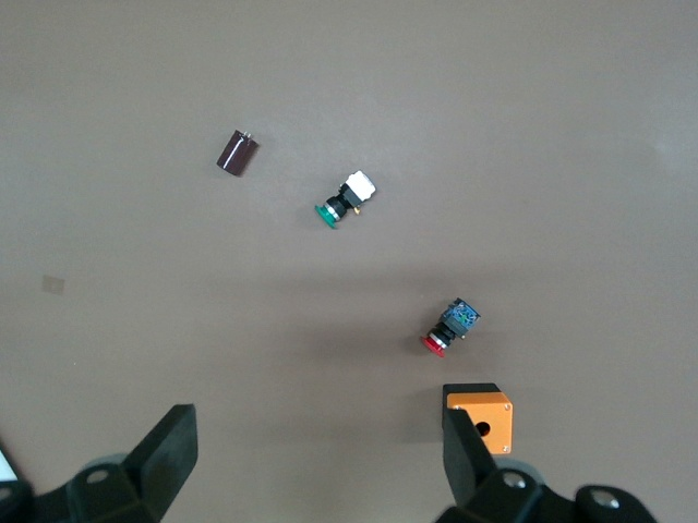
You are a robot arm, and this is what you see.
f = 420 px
[INFO] the point at column 111, row 87 z-depth: 54.4 cm
[INFO] depth excess of the point at column 62, row 422 over the point at column 142, row 500: 49.7 cm
[INFO] the point at column 431, row 240 distance from lens: 56.9 cm
[INFO] the point at column 591, row 387 distance from the point at column 625, row 100: 39.3 cm
[INFO] distance camera to the point at column 591, row 387: 59.8 cm
[INFO] the point at column 625, row 100 camera distance: 54.2 cm
